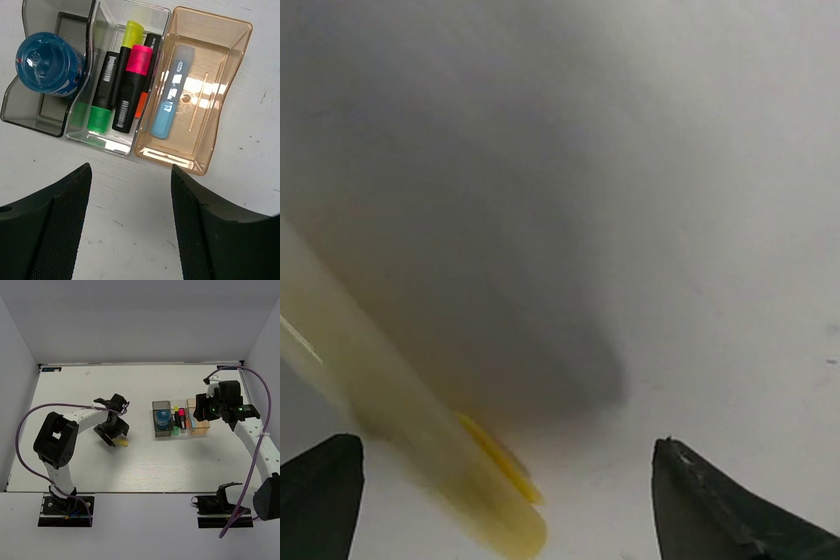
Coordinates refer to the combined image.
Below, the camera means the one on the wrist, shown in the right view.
Query: I want to know the distance between the gripper fingertips and the pale yellow stick at (338, 345). Use inches.
Result: 1.8
